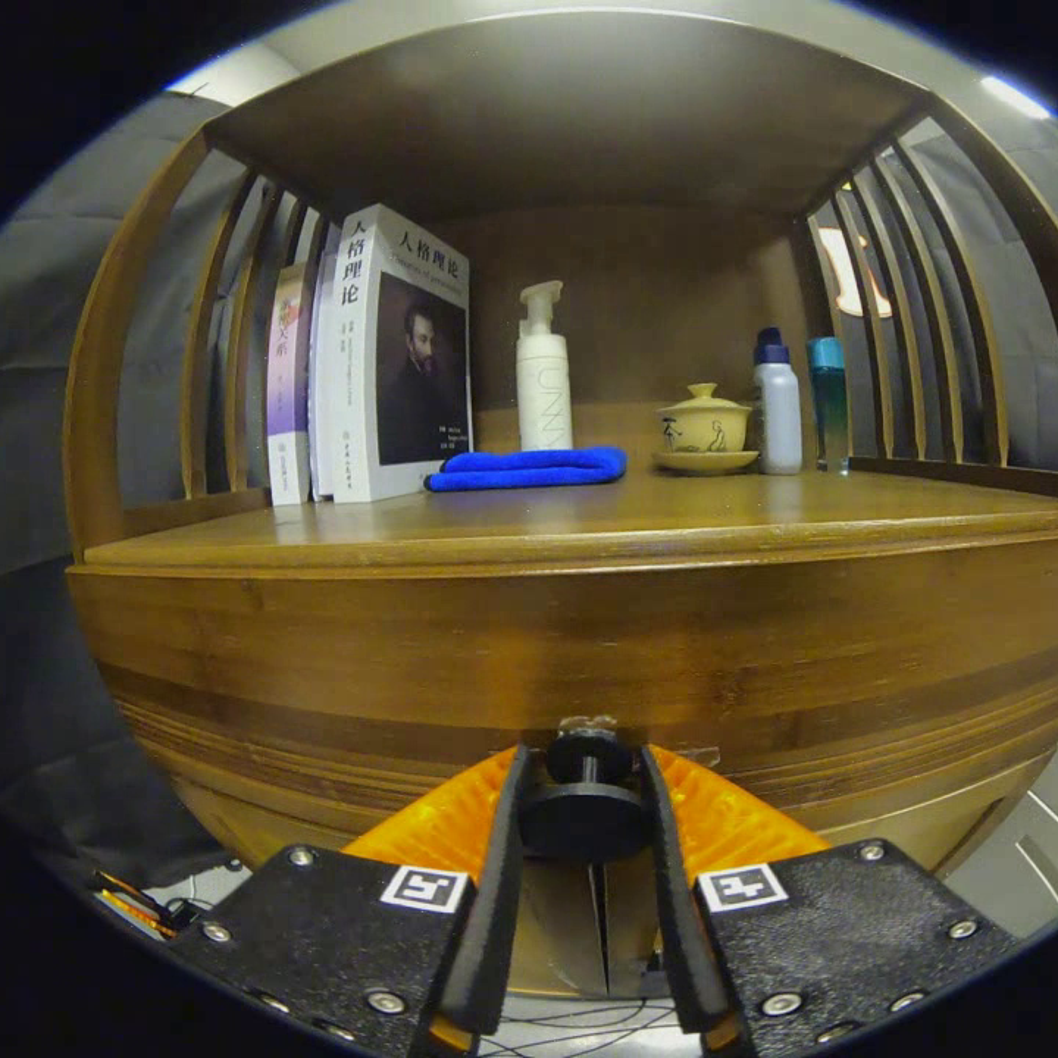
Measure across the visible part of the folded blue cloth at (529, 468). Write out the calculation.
True span ~ 14.2 cm
Edges: (433, 473), (627, 464)
Span in the image = sqrt((627 - 433)**2 + (473 - 464)**2) = 194 px
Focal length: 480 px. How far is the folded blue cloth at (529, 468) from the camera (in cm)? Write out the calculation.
Depth = focal length * true span / span in the image = 480 * 14.2 / 194 = 35.1 cm
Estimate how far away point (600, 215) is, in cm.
41.6
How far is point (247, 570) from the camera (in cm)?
13.5
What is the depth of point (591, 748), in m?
0.130
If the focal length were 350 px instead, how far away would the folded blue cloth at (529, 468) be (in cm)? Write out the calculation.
Depth = focal length * true span / span in the image = 350 * 14.2 / 194 = 25.6 cm
